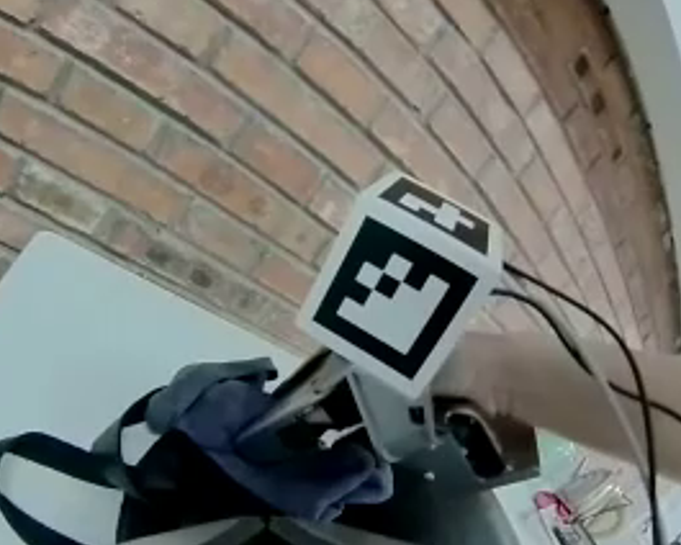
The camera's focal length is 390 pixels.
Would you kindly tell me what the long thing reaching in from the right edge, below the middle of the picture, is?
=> A person's bare arm
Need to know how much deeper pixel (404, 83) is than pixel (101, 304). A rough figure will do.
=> Roughly 13 cm farther from the camera.
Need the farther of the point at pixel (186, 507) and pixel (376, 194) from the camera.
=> The point at pixel (186, 507) is more distant.
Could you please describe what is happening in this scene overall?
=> A hand-held gripper device, topped with a white cube bearing black-and-white square markers, is seen near some dark blue fabric with black straps. A person's bare arm comes in from the right, and black cables trail beside it. Behind them are a pale flat surface and a brick surface that looks curved in the wide-angle view.
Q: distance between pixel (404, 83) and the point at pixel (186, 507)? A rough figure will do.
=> Looks like 50 cm.
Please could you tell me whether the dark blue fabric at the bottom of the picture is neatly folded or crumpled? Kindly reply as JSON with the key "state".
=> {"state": "crumpled"}
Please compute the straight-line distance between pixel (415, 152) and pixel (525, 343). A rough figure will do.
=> Roughly 37 cm.
